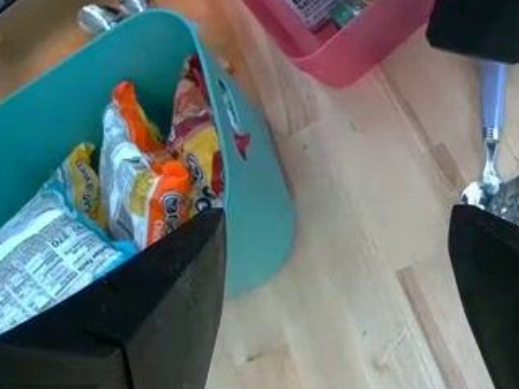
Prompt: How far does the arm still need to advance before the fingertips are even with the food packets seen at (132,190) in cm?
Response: 21.5

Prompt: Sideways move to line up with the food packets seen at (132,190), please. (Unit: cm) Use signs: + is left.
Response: 11.9

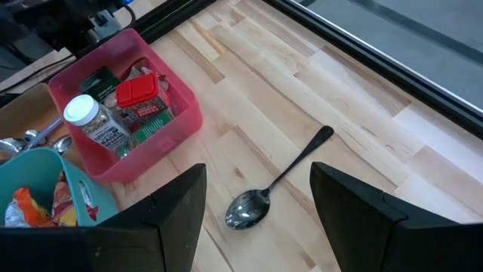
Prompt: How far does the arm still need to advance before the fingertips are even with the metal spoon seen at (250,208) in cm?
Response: 17.6

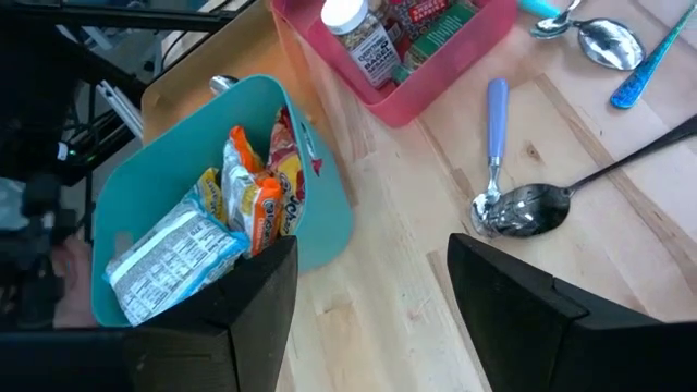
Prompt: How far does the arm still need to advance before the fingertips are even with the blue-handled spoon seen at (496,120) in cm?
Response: 24.7

